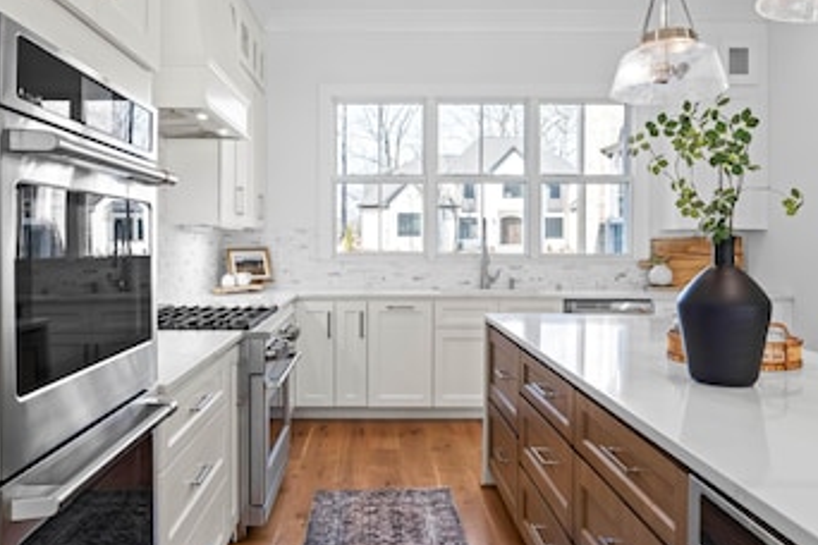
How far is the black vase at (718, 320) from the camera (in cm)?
172.3
